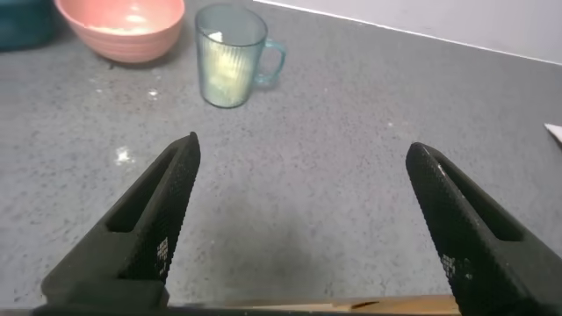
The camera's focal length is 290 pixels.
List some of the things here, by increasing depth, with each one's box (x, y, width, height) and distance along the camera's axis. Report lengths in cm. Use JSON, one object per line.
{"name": "clear glass mug", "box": [195, 4, 91, 104], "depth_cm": 38.3}
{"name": "pink bowl", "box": [55, 0, 129, 63], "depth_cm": 42.7}

